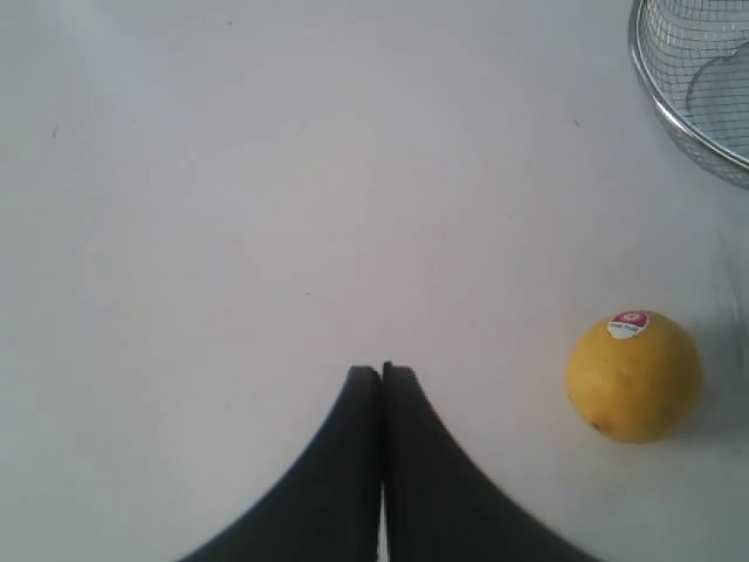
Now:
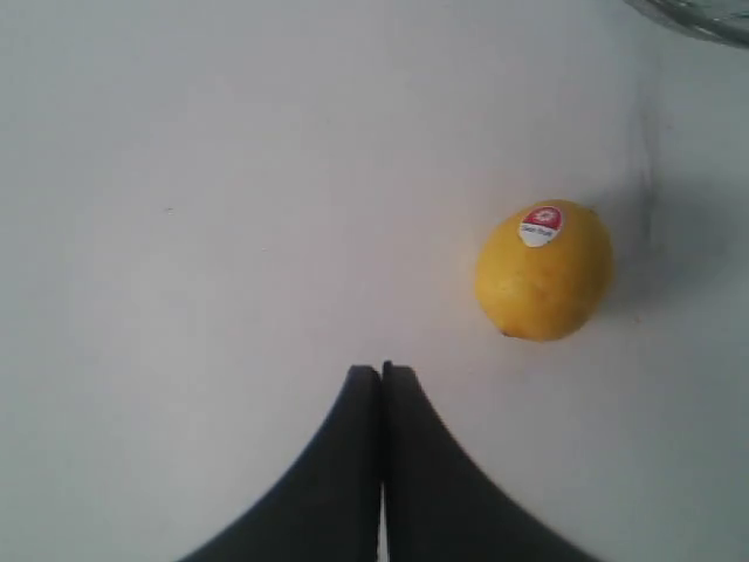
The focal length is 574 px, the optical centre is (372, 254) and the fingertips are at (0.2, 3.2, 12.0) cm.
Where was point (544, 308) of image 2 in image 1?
[630, 395]
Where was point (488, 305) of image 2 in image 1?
[576, 395]
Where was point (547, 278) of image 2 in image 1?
[632, 365]
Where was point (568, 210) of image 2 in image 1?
[653, 316]
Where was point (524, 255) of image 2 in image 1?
[611, 345]
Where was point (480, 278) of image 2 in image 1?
[569, 369]
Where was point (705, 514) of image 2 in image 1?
out of view
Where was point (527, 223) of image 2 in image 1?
[615, 321]
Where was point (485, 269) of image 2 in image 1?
[574, 361]
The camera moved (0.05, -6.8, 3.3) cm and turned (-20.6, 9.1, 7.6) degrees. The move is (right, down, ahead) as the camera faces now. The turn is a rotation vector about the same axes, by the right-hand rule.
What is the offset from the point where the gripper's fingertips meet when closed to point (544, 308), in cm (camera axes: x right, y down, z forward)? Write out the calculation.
In image 1: (630, 395)
Lens distortion: small
With the camera's turn undone = (630, 395) rotated by (20.6, -9.1, -7.6) degrees = (526, 157)
Parallax in y = 157 − 308 = -151 px
Pixels from centre = 157 − 254 = -97 px
Depth = (focal length × move down − pixels from centre × move ahead) / parallax = (574 × (-6.8) − (-97) × 3.3) / (-151) = (-3903.2 − (-320.1)) / (-151) = -3583.1 / (-151) = 23.7 cm
Right of the camera = (x − centre x) × depth / focal length = (544 − 372) × 23.7 / 574 = 7.1 cm
Down from the camera = (y − centre y) × depth / focal length = (308 − 254) × 23.7 / 574 = 2.2 cm
Offset = (right, down, depth) − fingertips = (7.1, 2.2, 23.7) − (0.2, 3.2, 12.0) = (6.9, -1.0, 11.7) cm
If I closed now, would that point be between the fingertips? no
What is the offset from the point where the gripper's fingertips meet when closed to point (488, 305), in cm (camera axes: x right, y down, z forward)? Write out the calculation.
In image 1: (576, 395)
Lens distortion: small
With the camera's turn undone = (576, 395) rotated by (20.6, -9.1, -7.6) degrees = (478, 164)
Parallax in y = 164 − 305 = -141 px
Pixels from centre = 164 − 254 = -90 px
Depth = (focal length × move down − pixels from centre × move ahead) / parallax = (574 × (-6.8) − (-90) × 3.3) / (-141) = (-3903.2 − (-297)) / (-141) = -3606.2 / (-141) = 25.6 cm
Right of the camera = (x − centre x) × depth / focal length = (488 − 372) × 25.6 / 574 = 5.2 cm
Down from the camera = (y − centre y) × depth / focal length = (305 − 254) × 25.6 / 574 = 2.3 cm
Offset = (right, down, depth) − fingertips = (5.2, 2.3, 25.6) − (0.2, 3.2, 12.0) = (5.0, -0.9, 13.6) cm
If I closed now, would that point be between the fingertips? no
